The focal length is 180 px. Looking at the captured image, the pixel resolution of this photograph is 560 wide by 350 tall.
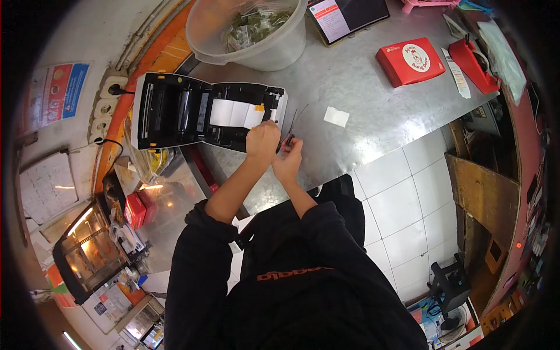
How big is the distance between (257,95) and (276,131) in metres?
0.13

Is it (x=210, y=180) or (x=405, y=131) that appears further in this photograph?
(x=210, y=180)

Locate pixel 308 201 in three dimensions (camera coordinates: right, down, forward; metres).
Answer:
(0.053, 0.038, 0.385)

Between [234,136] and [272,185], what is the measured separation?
18.7 cm

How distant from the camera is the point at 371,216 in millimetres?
1224

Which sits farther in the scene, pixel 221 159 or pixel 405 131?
pixel 221 159

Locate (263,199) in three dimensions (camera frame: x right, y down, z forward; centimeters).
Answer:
(-6.2, 4.8, 55.3)

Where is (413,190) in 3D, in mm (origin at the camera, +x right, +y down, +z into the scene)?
(963, 48, 1075)

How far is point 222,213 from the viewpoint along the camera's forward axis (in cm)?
27.6

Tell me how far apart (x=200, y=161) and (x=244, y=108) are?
0.860 feet

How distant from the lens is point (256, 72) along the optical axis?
0.45m

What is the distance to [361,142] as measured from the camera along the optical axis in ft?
1.43

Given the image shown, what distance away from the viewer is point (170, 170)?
1.743 ft

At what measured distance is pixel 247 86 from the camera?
39.1 centimetres

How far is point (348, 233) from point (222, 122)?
36.8 centimetres

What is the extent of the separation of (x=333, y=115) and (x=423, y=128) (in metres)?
0.27

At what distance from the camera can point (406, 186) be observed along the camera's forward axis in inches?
42.40

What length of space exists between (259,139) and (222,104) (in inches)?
5.74

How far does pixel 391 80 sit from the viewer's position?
0.35m

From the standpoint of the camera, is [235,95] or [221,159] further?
[221,159]

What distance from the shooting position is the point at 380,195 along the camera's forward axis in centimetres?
115.3
